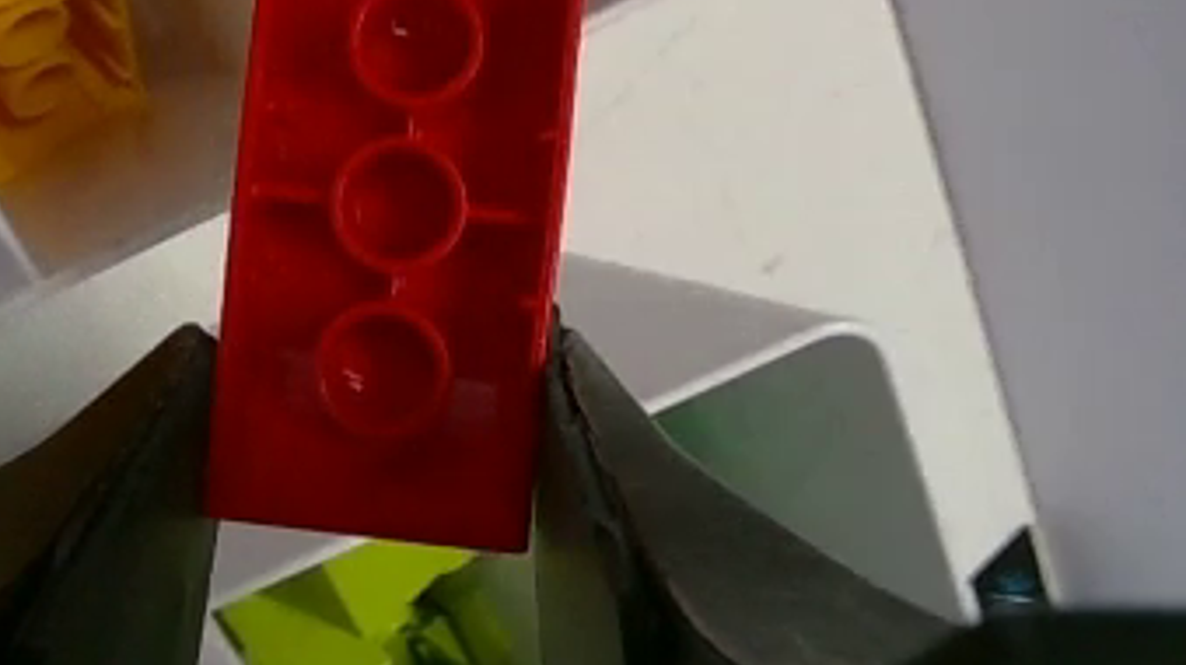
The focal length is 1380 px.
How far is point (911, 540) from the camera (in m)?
0.219
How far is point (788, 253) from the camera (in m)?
0.375
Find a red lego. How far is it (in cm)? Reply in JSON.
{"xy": [407, 131], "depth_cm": 13.3}
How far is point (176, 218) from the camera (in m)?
0.179
